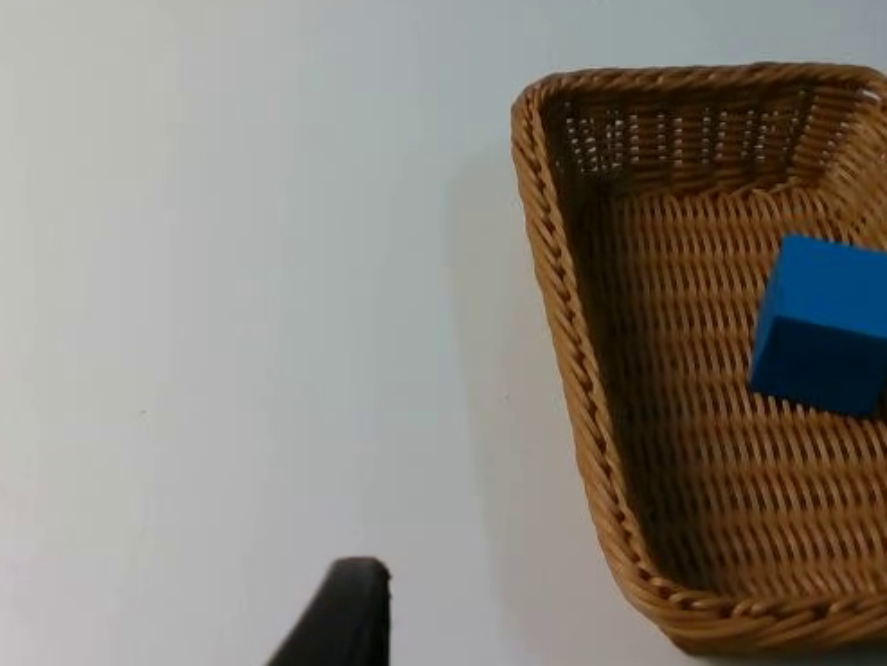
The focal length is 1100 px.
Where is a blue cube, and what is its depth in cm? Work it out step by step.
Position in the image: (828, 323)
Endpoints: (814, 405), (846, 246)
Apparent size = sqrt((846 - 814)**2 + (405 - 246)**2) = 162 px
Real size ~ 6.8 cm
Distance = focal length * real size / apparent size = 1100 * 6.8 / 162 = 46.2 cm
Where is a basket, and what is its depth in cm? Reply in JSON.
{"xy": [555, 278], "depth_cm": 45.5}
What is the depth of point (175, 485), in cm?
45.4
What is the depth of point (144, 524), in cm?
44.2
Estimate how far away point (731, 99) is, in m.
0.548
